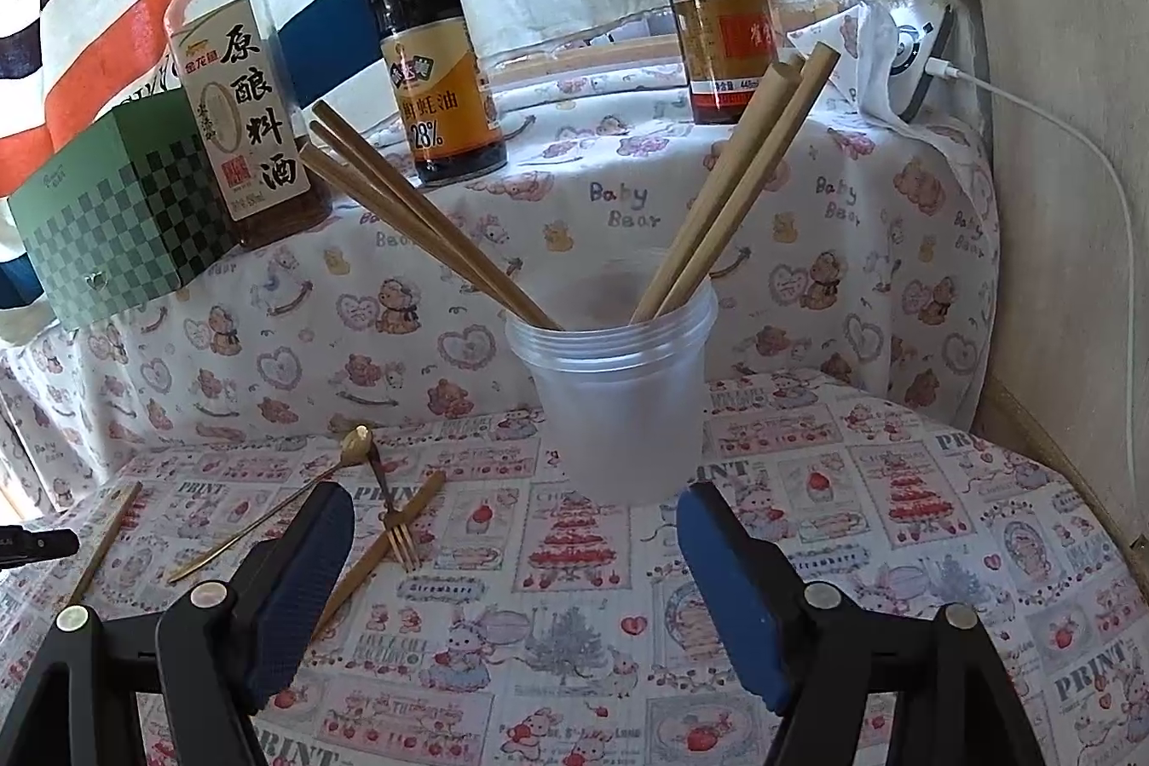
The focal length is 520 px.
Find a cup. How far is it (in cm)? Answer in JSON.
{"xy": [623, 392], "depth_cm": 21.1}
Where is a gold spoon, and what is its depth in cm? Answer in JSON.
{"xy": [357, 442], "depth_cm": 33.9}
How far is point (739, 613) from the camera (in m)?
0.073
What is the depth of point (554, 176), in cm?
27.0
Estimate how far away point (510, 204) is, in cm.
27.7
